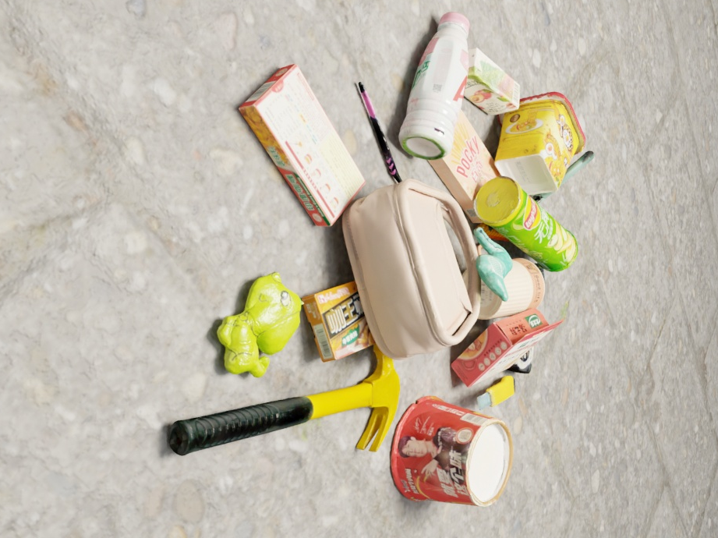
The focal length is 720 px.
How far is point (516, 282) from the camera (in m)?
0.984
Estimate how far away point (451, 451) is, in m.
0.860
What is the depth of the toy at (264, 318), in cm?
71.0
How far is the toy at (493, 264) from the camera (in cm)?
93.8
